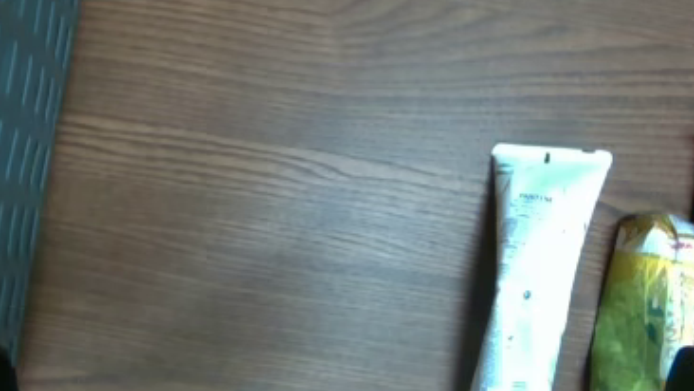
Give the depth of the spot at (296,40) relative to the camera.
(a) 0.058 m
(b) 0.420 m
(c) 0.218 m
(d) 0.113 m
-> (b)
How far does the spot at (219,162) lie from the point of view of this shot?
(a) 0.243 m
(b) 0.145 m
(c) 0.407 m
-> (c)
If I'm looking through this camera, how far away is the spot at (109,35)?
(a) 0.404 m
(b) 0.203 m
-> (a)
